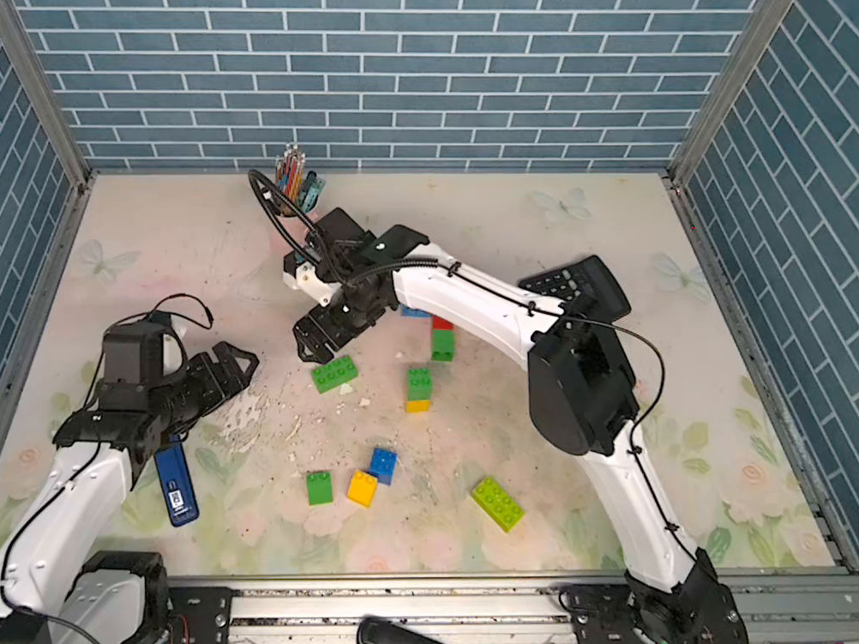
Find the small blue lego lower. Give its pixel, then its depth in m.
(383, 462), 0.839 m
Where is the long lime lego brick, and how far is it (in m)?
(493, 496), 0.836 m
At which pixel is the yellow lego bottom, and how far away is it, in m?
(362, 488), 0.837 m
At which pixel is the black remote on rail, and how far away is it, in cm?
(384, 635), 71.3 cm
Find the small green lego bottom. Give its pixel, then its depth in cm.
(320, 483), 83.8 cm
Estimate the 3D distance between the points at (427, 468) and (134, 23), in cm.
81.9
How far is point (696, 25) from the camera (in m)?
1.030
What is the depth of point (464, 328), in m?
0.652
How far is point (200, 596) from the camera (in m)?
0.763
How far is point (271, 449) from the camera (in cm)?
89.0
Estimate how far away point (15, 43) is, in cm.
101.7
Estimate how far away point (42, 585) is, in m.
0.447
